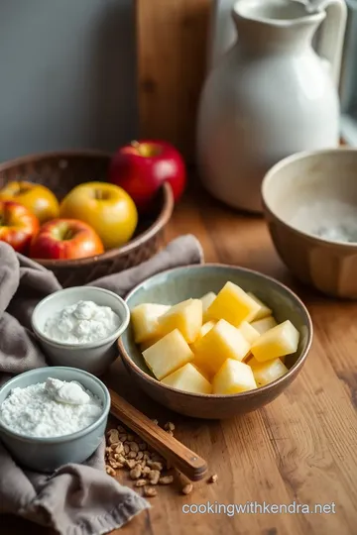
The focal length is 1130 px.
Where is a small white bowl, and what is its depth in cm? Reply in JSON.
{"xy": [86, 351], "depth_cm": 92.0}
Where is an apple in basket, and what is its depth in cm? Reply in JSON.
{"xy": [102, 211], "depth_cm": 109.1}
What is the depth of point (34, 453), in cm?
84.4
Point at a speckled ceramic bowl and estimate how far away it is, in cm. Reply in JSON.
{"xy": [197, 288], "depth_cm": 102.9}
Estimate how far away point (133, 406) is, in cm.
92.8
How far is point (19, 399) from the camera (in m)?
0.873
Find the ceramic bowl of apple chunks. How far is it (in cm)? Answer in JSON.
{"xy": [215, 340], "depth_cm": 91.3}
